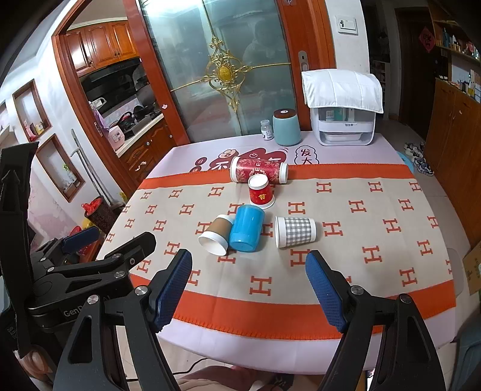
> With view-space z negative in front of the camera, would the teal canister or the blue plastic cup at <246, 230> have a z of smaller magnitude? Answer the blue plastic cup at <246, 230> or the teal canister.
the blue plastic cup
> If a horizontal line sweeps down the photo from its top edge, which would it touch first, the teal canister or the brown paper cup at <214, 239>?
the teal canister
